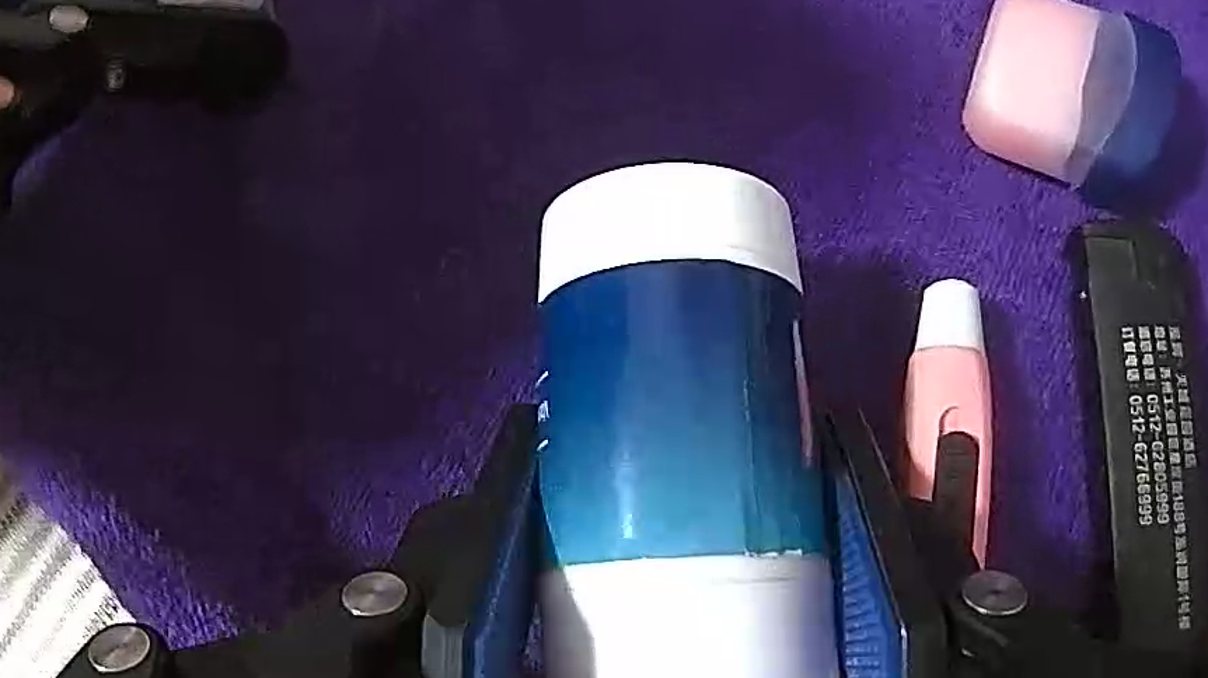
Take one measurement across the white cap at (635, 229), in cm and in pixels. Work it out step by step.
Physical size: about 3.2 cm
Edge pixels: (541, 234), (790, 223)
Size in pixels = sqrt((790 - 541)^2 + (234 - 223)^2) = 249 px
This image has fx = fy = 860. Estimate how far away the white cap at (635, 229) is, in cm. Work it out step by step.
Distance from the camera = focal length * physical size / size in pixels = 860 * 3.2 / 249 = 11.1 cm
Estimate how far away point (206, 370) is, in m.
0.134
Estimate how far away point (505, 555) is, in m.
0.086
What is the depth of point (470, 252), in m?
0.143
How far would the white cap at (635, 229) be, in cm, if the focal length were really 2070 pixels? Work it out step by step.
Distance from the camera = focal length * physical size / size in pixels = 2070 * 3.2 / 249 = 26.6 cm
